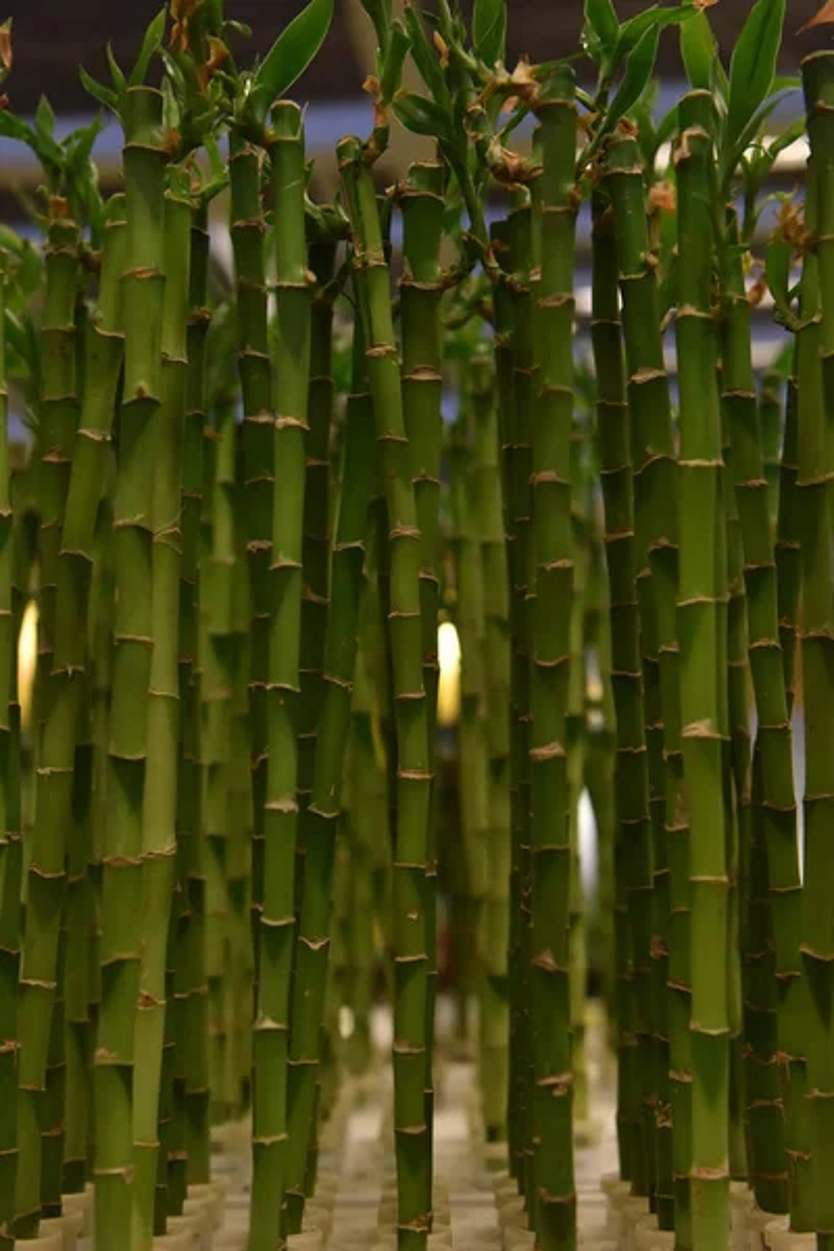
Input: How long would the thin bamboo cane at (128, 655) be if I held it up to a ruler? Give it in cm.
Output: 36.5
